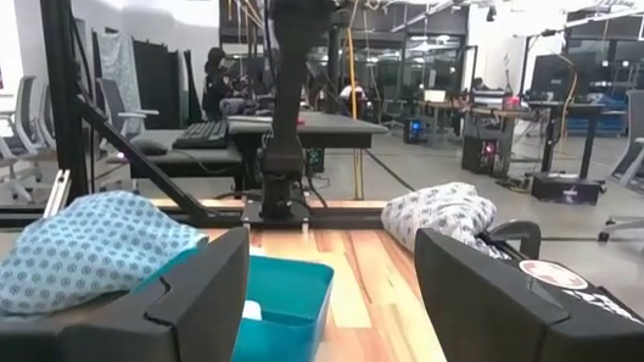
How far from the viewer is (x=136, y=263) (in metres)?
0.449

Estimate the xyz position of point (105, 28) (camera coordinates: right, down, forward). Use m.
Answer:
(-2.613, -1.835, 4.576)

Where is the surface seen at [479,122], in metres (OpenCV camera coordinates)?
(1.981, -0.741, 5.072)

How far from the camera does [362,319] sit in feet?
1.529

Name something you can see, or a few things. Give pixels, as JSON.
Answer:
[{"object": "black pouch", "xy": [555, 279]}]

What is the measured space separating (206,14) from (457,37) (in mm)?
3337

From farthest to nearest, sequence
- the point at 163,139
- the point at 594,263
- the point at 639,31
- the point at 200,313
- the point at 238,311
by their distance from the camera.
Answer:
the point at 639,31, the point at 594,263, the point at 163,139, the point at 238,311, the point at 200,313

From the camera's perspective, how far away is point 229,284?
0.080 m

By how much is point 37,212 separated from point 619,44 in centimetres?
588.2

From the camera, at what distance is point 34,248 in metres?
0.423

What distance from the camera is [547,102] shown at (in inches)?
157.72

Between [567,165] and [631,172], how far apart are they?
5.305ft

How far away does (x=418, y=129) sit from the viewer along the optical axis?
6.026 meters

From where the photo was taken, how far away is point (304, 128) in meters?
1.112

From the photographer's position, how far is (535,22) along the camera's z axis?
5.067m

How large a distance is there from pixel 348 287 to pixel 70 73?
0.562m

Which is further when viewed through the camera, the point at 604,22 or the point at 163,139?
the point at 604,22
